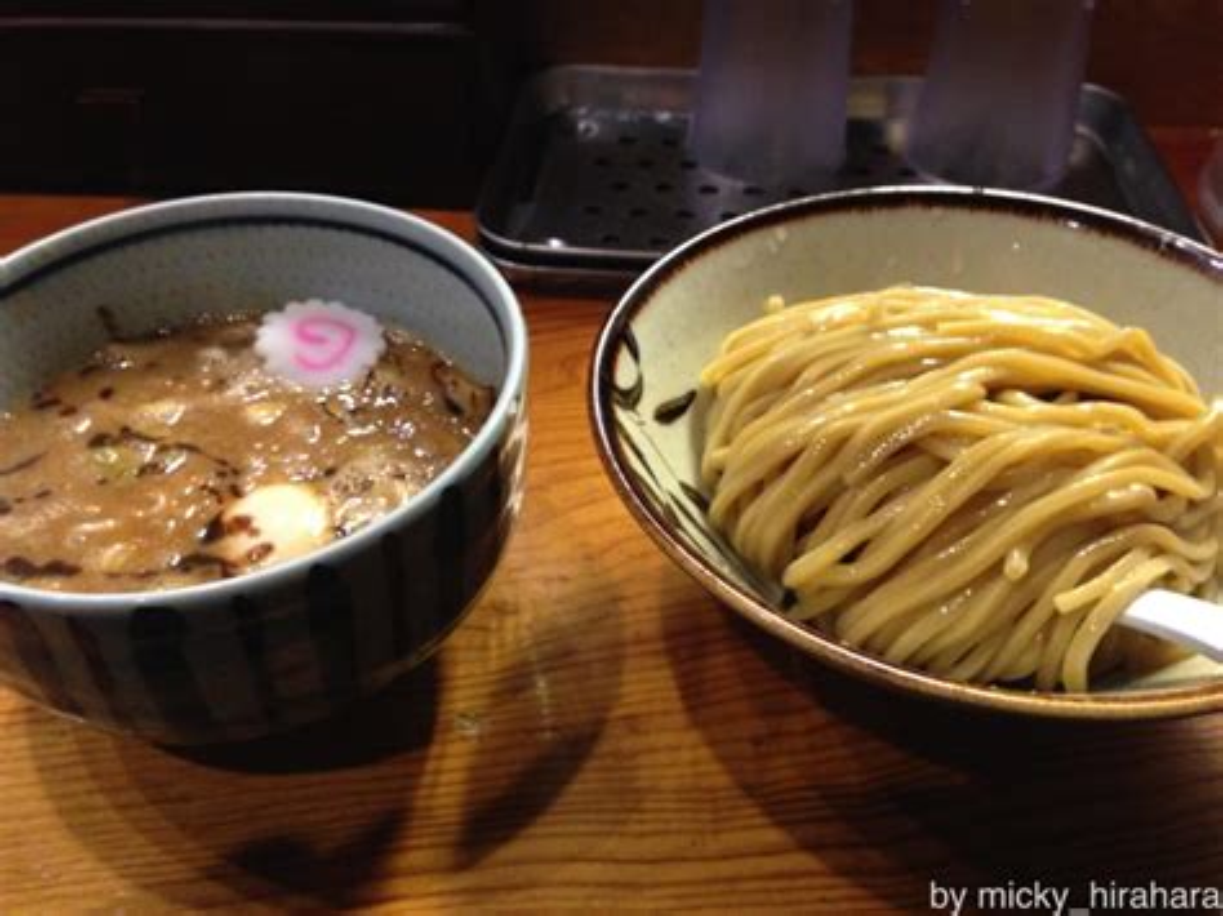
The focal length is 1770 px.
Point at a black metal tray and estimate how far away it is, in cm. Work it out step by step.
Location: (656, 197)
Edges: (486, 181), (1157, 156)
Span in the image = sqrt((1157 - 486)**2 + (181 - 156)**2) = 671 px
Actual span ~ 29.5 cm
Depth = focal length * actual span / span in the image = 1770 * 29.5 / 671 = 77.8 cm
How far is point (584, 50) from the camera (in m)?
0.829
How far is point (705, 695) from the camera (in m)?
0.554
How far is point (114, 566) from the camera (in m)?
0.502
